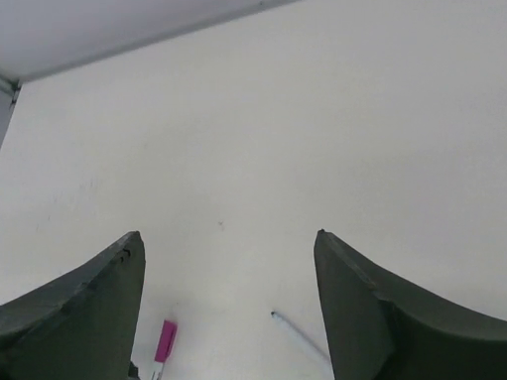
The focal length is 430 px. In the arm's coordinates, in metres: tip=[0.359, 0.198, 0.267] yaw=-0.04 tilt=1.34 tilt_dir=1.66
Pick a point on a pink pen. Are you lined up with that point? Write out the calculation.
Pink pen: pixel (168, 330)
Spot straight below the gripper: (381, 325)
Error right in the picture ≈ -0.213 m
Error up in the picture ≈ 0.006 m
Picture right, in the arm's axes = (cos(yaw), sin(yaw)) = (cos(-0.04), sin(-0.04)) = (0.999, -0.040)
Picture up, in the arm's axes = (-sin(yaw), cos(yaw)) = (0.040, 0.999)
Move = error right * picture right + error up * picture up = -0.213 * (0.999, -0.040) + 0.006 * (0.040, 0.999) = (-0.213, 0.015) m
New position = tip + move = (0.359, 0.198) + (-0.213, 0.015) = (0.146, 0.213) m
Distance to move = sqrt((-0.213)^2 + 0.015^2) = 0.214 m
Lined up (within 0.02 m)? 0.214 >= 0.02, so no
